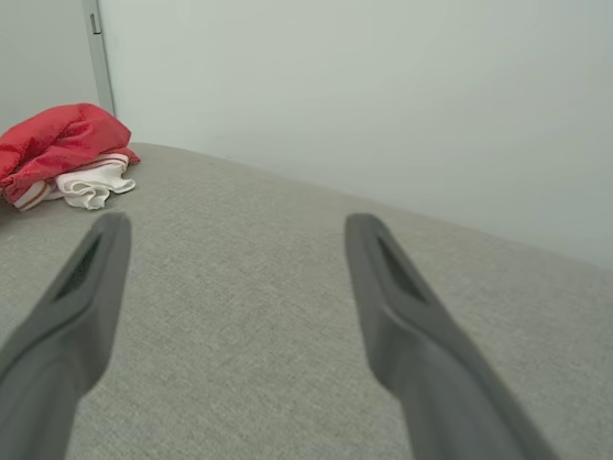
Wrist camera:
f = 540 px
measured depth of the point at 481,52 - 58.6 cm
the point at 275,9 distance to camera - 70.4 cm
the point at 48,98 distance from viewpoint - 87.3 cm
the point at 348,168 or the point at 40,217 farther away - The point at 348,168
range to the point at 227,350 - 30.7 cm
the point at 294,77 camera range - 72.9 cm
